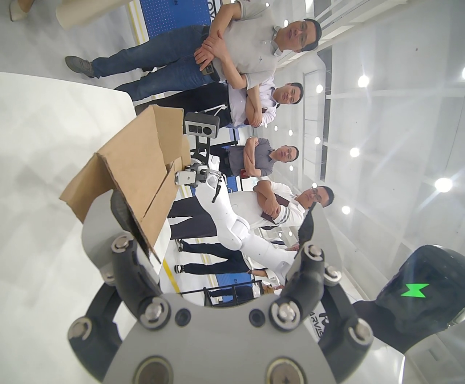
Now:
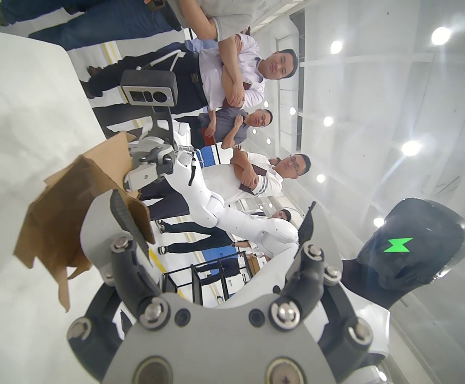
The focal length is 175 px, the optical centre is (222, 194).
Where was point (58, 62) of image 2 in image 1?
[122, 105]
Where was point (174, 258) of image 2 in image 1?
[188, 278]
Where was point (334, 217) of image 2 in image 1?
[361, 252]
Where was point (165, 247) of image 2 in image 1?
[181, 266]
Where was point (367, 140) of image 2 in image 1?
[396, 173]
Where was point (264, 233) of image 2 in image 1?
[285, 264]
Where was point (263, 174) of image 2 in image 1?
[286, 205]
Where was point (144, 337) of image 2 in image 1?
on the gripper
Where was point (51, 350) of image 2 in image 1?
hidden
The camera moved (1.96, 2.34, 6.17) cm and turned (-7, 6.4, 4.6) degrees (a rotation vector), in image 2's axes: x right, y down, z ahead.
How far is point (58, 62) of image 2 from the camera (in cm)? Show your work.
Same point in image 1: (122, 105)
Lens distortion: too large to triangulate
Depth by eye ≈ 39.5 cm
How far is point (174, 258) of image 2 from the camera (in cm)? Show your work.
Same point in image 1: (188, 278)
Lens distortion: small
Without the rotation = (188, 278) rotated by (7, -6.4, -4.6) degrees = (175, 258)
Disparity in x = 175 − 174 = 1 px, too small to triangulate
Depth by eye ≈ 273.4 cm
